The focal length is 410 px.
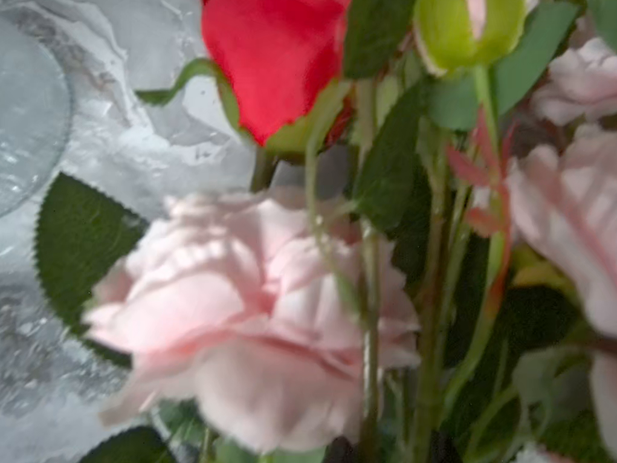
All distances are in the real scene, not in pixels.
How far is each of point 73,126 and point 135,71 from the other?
34 mm

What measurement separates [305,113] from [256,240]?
0.037 metres

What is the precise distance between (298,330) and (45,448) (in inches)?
5.46

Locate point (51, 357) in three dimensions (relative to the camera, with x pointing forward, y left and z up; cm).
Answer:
(18.2, 9.6, -4.6)

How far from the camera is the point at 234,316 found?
0.089 m

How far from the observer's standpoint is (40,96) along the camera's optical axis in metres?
0.205

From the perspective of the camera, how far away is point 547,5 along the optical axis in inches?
3.13

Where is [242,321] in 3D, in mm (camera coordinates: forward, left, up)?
(89, 13, -17)

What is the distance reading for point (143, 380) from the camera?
0.091 metres

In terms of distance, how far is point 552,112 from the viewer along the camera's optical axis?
0.104 m

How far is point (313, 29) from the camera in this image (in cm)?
10.4

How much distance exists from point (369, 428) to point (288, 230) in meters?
0.047

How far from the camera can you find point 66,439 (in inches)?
6.86

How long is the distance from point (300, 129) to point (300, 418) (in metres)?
0.068

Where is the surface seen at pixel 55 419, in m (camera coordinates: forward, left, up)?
(0.177, 0.092, -0.067)

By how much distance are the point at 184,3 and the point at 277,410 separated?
0.177m

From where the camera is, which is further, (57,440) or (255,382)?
(57,440)

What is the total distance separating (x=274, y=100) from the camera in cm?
11.1

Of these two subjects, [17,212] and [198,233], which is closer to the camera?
[198,233]

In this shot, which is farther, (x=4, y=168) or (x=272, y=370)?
(x=4, y=168)

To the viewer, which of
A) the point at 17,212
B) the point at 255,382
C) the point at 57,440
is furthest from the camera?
the point at 17,212

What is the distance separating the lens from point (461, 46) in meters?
0.081

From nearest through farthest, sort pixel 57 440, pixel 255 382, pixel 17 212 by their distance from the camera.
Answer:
pixel 255 382
pixel 57 440
pixel 17 212
